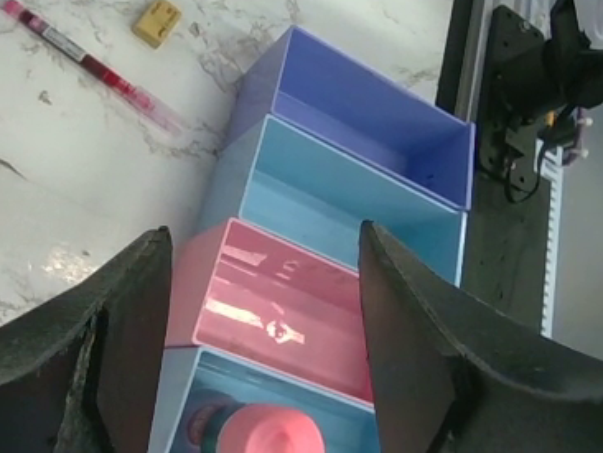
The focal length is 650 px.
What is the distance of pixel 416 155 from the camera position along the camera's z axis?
1.772 feet

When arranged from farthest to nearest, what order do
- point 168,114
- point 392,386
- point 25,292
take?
point 168,114
point 25,292
point 392,386

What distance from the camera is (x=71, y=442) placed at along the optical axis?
0.253ft

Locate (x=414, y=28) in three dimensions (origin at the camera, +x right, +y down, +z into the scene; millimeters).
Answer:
(106, -186, 599)

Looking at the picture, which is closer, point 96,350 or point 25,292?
point 96,350

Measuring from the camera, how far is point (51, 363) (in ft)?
0.247

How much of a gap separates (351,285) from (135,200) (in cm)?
15.1

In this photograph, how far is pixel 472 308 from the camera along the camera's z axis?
0.099 m

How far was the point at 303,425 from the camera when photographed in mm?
301

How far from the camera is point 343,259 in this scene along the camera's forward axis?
49.1 centimetres

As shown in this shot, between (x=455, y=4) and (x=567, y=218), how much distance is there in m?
0.241

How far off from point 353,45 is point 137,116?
21.5 centimetres

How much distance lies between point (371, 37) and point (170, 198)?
0.252 meters

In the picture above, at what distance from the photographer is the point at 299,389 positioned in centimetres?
38.6

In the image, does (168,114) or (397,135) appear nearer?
(168,114)

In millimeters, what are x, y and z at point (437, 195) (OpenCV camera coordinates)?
(95, -23, 459)

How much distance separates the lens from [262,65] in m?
0.449

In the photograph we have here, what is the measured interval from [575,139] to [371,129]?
27.6 cm

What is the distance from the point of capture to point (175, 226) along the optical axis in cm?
42.9

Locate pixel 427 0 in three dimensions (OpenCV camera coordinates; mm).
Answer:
(123, -221, 619)

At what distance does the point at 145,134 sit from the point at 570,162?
450mm

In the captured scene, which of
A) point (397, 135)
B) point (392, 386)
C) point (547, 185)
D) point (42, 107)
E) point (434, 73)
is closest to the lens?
point (392, 386)
